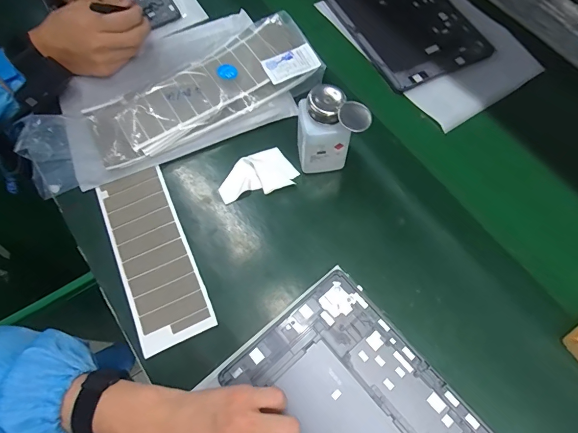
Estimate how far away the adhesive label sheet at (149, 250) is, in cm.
43.5
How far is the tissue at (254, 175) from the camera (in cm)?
46.7
